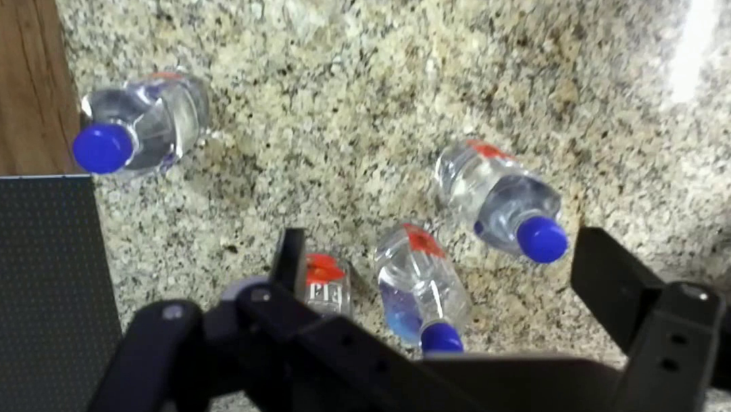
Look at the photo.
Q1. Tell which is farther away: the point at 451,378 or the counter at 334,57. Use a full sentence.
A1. Of the pair the point at 451,378 and the counter at 334,57, the one farther out is the counter at 334,57.

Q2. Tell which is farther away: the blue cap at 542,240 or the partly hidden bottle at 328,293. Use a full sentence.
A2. Of the pair the blue cap at 542,240 and the partly hidden bottle at 328,293, the one farther out is the partly hidden bottle.

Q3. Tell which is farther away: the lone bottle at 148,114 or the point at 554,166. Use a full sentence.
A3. Of the pair the lone bottle at 148,114 and the point at 554,166, the one farther out is the point at 554,166.

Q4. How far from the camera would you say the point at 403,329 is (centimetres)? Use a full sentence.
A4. From where the picture was taken, the point at 403,329 is about 41.4 centimetres away.

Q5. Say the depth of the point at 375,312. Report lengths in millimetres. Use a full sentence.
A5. In camera coordinates, the point at 375,312 has a depth of 564 millimetres.

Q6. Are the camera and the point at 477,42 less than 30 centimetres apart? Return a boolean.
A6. False

